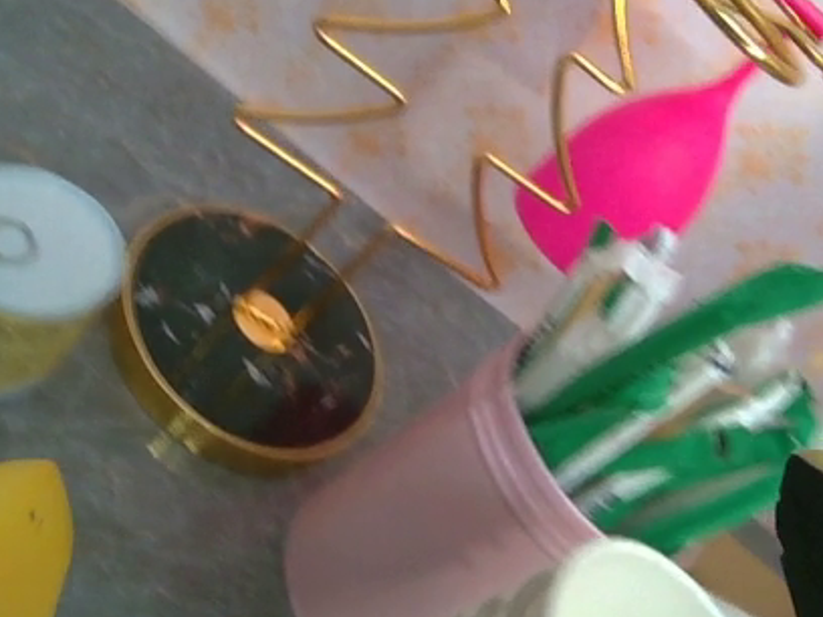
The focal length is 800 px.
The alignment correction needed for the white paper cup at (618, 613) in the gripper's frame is 0.049 metres right and 0.110 metres down.
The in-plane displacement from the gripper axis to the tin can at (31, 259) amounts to 0.156 metres left and 0.083 metres down.
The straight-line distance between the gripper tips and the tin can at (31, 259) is 0.265 metres.
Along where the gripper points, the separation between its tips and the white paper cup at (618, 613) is 0.066 metres.
